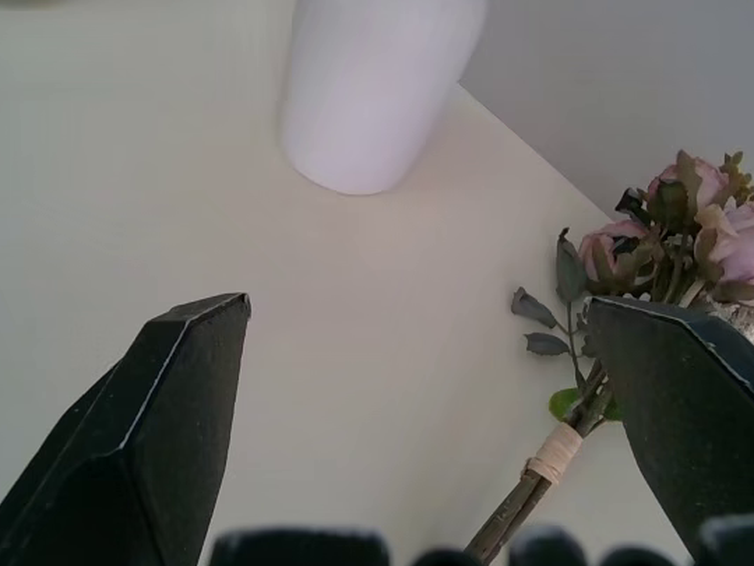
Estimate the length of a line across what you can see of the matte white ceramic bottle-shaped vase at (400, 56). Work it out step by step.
Real size ≈ 7.9 cm
Edges: (292, 41), (464, 65)
Apparent size = √((464 - 292)² + (65 - 41)²) = 174 px
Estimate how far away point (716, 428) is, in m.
0.07
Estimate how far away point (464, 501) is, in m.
0.23
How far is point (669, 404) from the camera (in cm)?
7.8
